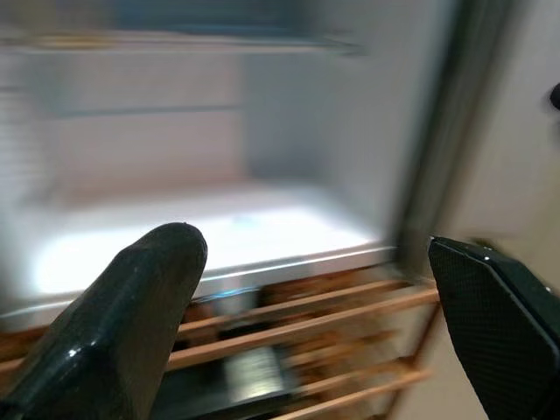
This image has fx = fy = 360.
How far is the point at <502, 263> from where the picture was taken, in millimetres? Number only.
75
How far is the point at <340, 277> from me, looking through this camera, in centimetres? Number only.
39.7
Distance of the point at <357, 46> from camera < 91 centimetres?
yes
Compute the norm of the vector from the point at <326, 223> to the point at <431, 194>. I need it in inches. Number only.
4.9
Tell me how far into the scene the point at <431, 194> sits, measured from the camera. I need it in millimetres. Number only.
360
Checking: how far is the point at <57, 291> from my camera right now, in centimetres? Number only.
32.2
